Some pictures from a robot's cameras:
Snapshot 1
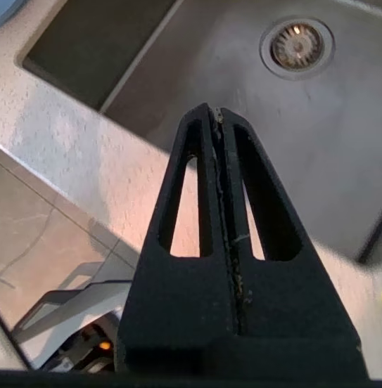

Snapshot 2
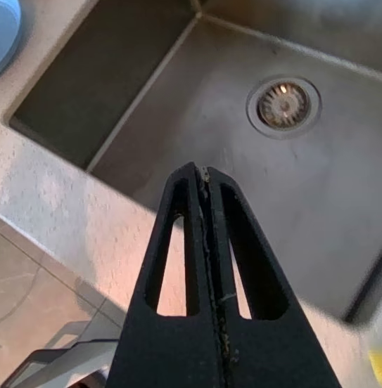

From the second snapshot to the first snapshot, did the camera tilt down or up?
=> down
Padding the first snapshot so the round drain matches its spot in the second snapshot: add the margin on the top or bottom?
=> top
